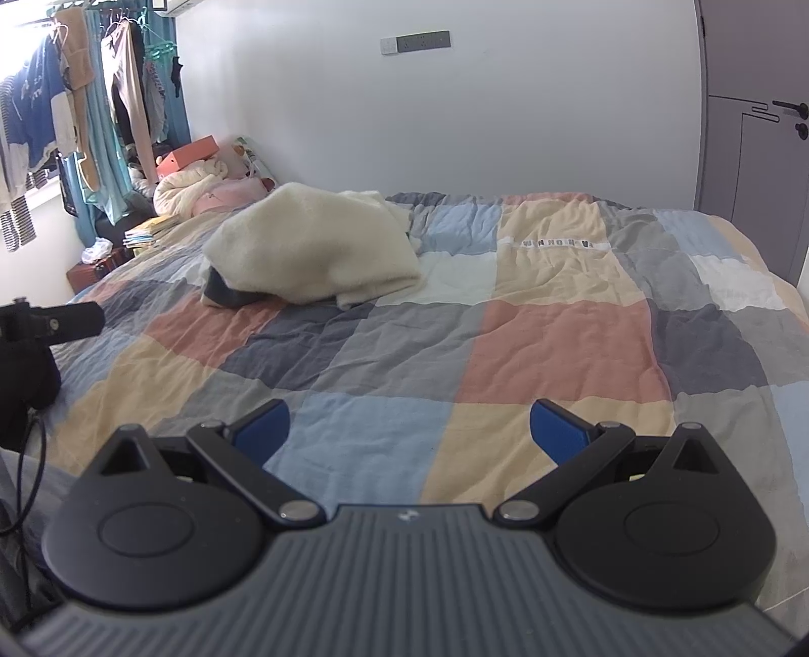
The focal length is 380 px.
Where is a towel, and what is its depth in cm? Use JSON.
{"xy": [304, 245], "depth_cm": 43.1}
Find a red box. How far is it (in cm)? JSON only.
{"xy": [200, 149], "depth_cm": 173.8}
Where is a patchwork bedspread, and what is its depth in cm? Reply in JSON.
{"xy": [650, 320], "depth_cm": 41.4}
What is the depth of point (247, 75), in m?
1.617
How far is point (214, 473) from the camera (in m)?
0.067
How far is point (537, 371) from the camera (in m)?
0.348
